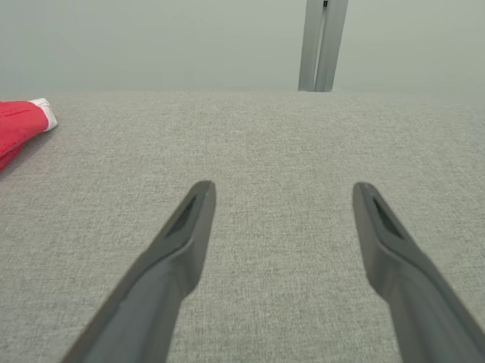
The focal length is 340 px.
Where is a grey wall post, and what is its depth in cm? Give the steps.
Pixel: (326, 11)
Opposite edges: (305, 10), (345, 14)
Size in the image = √((345 − 305)² + (14 − 10)²) = 40 px
Actual size ≈ 7.7 cm
Distance = focal length × actual size / size in the image = 340 × 7.7 / 40 = 65.5 cm
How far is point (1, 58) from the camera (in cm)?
62.7
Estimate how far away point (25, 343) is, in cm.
15.4
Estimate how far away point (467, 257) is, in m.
0.206
